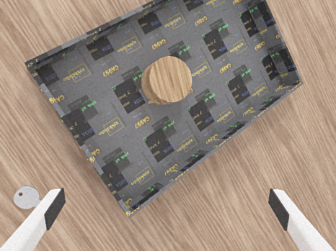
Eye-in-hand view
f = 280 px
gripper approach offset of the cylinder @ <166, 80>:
226 millimetres
